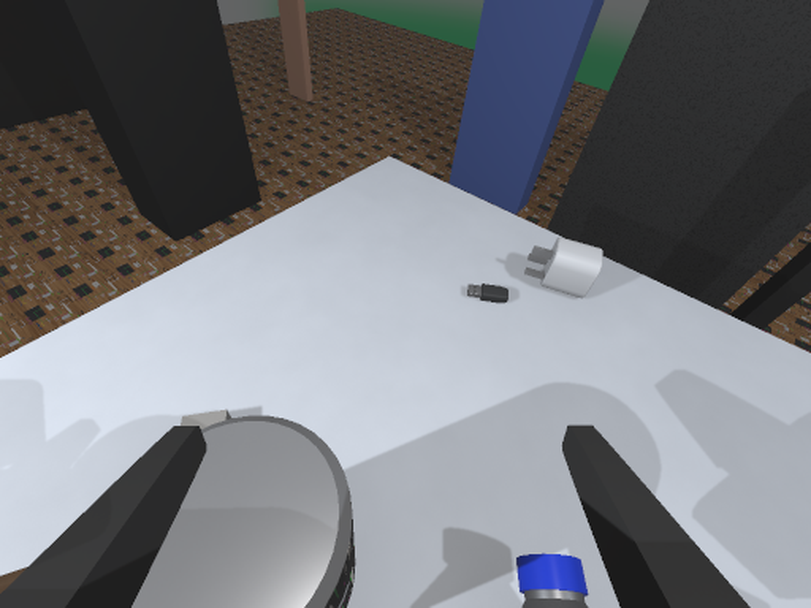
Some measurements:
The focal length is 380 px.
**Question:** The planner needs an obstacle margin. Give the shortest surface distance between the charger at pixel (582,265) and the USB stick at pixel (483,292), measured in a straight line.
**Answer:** 0.03 m.

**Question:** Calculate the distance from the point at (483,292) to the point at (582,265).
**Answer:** 0.09 m.

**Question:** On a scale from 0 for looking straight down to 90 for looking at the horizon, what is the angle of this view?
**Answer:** 42 degrees.

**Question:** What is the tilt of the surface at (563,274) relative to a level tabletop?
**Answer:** 89 degrees.

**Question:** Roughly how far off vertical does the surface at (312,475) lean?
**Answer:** 90 degrees.

